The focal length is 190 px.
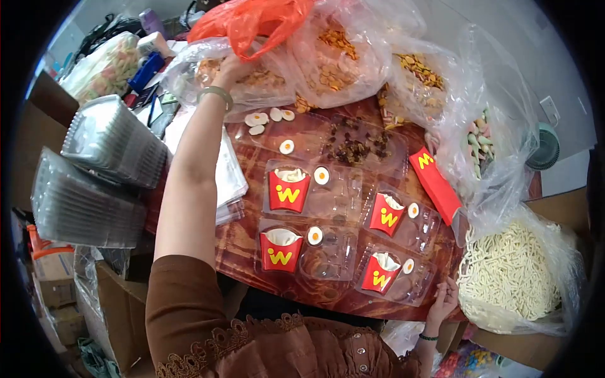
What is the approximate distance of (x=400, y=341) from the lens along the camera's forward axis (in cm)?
56.8

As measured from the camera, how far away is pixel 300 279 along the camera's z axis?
0.372 m

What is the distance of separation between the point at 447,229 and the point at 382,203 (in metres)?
0.235

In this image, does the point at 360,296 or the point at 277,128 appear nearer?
the point at 360,296

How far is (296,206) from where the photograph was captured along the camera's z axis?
38.0 centimetres

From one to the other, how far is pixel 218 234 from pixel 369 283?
33.7 centimetres

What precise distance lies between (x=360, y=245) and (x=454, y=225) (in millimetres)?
292

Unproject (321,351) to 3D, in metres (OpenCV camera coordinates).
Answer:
(0.018, 0.192, 0.176)

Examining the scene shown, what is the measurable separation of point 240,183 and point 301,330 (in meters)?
0.304

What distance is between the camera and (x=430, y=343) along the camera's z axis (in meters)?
0.285

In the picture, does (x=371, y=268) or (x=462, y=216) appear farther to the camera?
(x=462, y=216)

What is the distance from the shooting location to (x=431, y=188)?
39.3 cm

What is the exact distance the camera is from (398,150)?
1.417ft

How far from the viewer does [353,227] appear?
1.282 feet

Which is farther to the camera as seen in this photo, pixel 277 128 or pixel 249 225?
pixel 277 128

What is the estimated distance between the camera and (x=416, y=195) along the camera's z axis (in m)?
0.419

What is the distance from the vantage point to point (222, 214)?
37.9cm

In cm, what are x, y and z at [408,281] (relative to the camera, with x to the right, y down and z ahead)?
(23.5, 20.6, 36.9)

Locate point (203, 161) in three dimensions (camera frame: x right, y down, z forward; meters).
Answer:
(-0.142, -0.043, 0.235)

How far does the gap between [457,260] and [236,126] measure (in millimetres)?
683

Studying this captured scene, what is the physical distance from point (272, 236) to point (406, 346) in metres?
0.801
